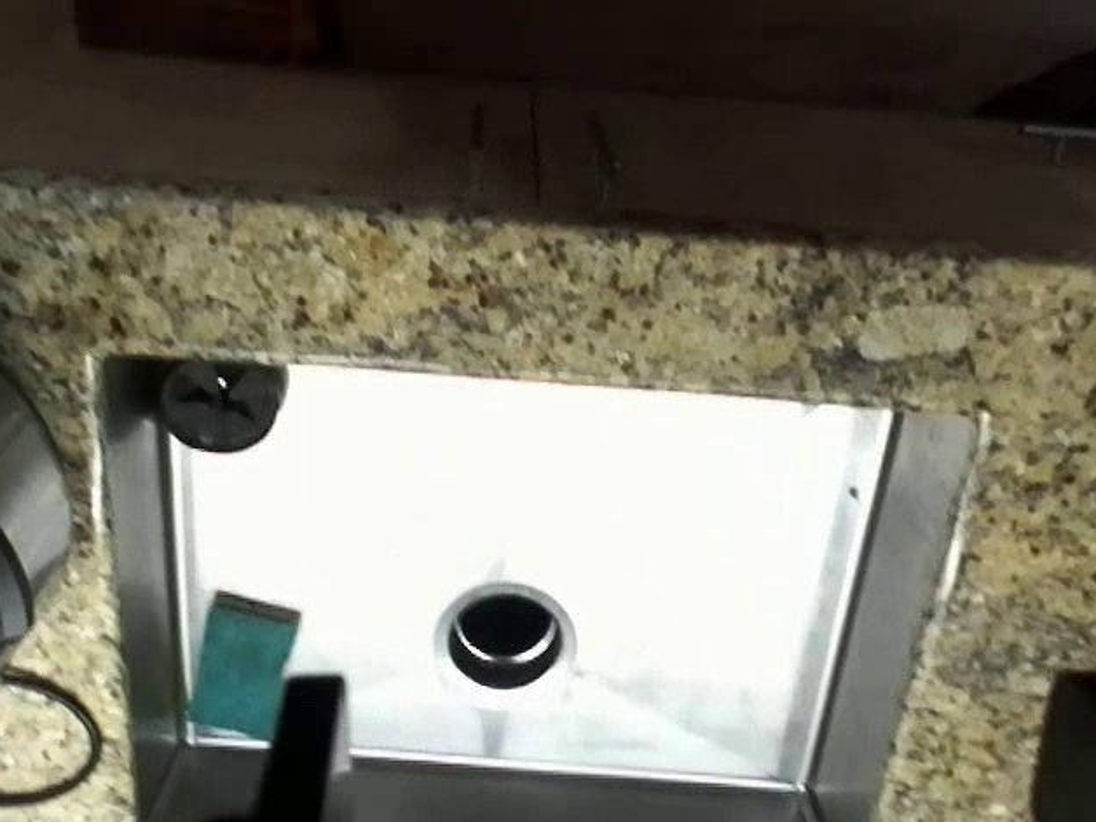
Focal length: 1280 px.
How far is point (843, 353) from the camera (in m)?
0.71
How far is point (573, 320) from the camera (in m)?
0.70
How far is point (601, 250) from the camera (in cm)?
67.8
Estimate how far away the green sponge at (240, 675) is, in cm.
103.0
